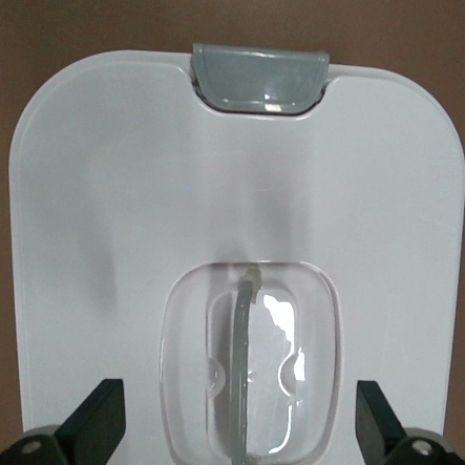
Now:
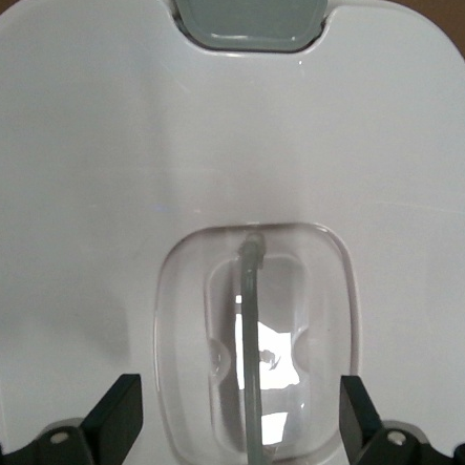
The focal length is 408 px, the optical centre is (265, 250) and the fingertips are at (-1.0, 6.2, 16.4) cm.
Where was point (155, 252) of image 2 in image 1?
[166, 281]
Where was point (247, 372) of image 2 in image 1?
[237, 390]
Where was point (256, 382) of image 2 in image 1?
[243, 396]
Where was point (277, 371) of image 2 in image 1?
[266, 388]
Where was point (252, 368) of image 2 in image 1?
[239, 383]
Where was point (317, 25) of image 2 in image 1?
[318, 92]
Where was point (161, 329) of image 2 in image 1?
[167, 347]
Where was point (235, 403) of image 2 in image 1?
[227, 414]
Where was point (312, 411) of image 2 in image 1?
[296, 425]
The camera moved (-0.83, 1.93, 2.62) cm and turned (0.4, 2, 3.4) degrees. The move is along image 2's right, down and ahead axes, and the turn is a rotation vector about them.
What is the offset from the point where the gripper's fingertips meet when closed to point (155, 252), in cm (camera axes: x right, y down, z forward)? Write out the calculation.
Same point in image 1: (166, 281)
Lens distortion: small
Corrected for the turn = (166, 281) rotated by (-0.4, -2, -3.4) degrees = (153, 290)
Disparity in y = 290 - 252 = 38 px
Pixels from centre = 290 - 250 = 40 px
Depth = (focal length * move down - pixels from centre * move ahead) / disparity = (408 * 1.93 - 40 * 2.62) / 38 = (787.44 - 104.8) / 38 = 682.64 / 38 = 18.0 cm
Right of the camera = (x - centre x) * depth / focal length = (155 - 265) * 18.0 / 408 = -4.9 cm
Down from the camera = (y - centre y) * depth / focal length = (252 - 250) * 18.0 / 408 = 0.1 cm
From the fingertips = (right, down, depth) - fingertips = (-4.9, 0.1, 18.0) - (-1.0, 6.2, 16.4) = (-3.9, -6.1, 1.6) cm
Between the fingers? no
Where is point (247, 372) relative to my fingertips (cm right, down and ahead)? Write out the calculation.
Same point in image 1: (237, 390)
Lens distortion: small
Corrected for the turn = (237, 390) rotated by (-0.4, -2, -3.4) degrees = (231, 395)
Disparity in y = 395 - 372 = 23 px
Pixels from centre = 395 - 250 = 145 px
Depth = (focal length * move down - pixels from centre * move ahead) / disparity = (408 * 1.93 - 145 * 2.62) / 23 = (787.44 - 379.9) / 23 = 407.54 / 23 = 17.7 cm
Right of the camera = (x - centre x) * depth / focal length = (247 - 265) * 17.7 / 408 = -0.8 cm
Down from the camera = (y - centre y) * depth / focal length = (372 - 250) * 17.7 / 408 = 5.3 cm
From the fingertips = (right, down, depth) - fingertips = (-0.8, 5.3, 17.7) - (-1.0, 6.2, 16.4) = (0.2, -0.9, 1.3) cm
Between the fingers? maybe
